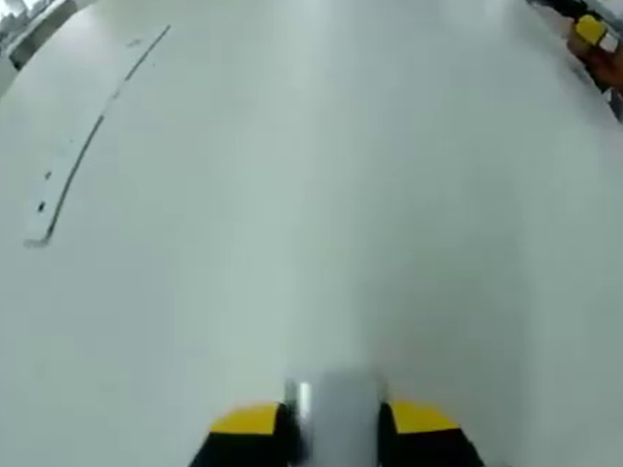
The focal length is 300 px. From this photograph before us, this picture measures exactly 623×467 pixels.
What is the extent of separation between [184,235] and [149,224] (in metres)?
0.030

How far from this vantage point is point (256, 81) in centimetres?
21.3

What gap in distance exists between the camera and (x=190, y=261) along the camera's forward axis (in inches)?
6.15

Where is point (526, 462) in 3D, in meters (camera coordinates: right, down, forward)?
(0.119, 0.124, 0.095)

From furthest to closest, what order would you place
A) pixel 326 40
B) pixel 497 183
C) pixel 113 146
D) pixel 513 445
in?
pixel 326 40 → pixel 113 146 → pixel 497 183 → pixel 513 445

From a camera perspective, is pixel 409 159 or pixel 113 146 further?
pixel 113 146

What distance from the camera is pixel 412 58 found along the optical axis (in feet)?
0.715

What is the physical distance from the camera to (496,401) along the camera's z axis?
0.114 metres

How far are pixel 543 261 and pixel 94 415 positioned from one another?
295 mm

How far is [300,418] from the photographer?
0.088 meters

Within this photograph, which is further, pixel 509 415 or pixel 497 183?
pixel 497 183

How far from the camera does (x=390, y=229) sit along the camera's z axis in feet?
0.510

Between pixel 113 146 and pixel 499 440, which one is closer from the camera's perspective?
pixel 499 440

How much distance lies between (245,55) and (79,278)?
223 mm

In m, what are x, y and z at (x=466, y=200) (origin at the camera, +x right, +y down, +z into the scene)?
(0.091, -0.022, 0.160)

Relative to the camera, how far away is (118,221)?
0.564 ft

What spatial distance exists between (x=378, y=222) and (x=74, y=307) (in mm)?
205

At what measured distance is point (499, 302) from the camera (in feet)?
0.443

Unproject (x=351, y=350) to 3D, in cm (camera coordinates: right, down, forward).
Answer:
(1.9, 5.5, 13.2)

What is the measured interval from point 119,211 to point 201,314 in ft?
0.328

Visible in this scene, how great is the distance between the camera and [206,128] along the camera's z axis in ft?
0.642

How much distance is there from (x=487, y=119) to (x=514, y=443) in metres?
0.220

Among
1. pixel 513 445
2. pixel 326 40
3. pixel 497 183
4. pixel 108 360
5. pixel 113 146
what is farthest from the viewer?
pixel 326 40
